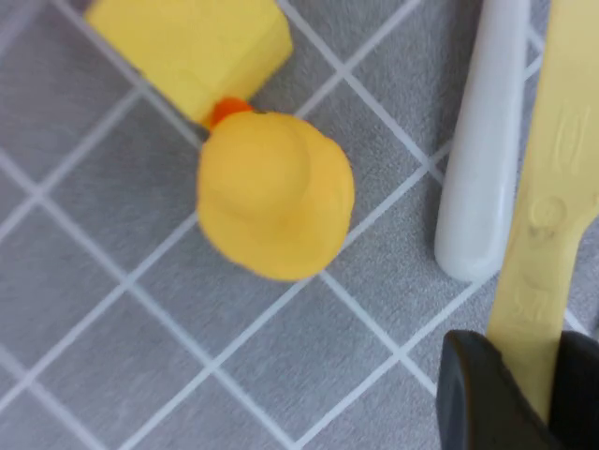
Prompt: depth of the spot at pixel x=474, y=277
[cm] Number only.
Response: 17.6

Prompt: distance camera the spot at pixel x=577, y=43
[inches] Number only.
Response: 4.0

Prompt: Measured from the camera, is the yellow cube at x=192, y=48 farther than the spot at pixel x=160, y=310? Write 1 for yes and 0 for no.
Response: 0

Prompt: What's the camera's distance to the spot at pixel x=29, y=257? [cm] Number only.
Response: 19.0

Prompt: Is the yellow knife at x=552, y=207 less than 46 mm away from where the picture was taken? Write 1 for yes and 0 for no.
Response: 0

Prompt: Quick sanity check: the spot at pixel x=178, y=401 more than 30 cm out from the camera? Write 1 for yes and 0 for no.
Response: 0

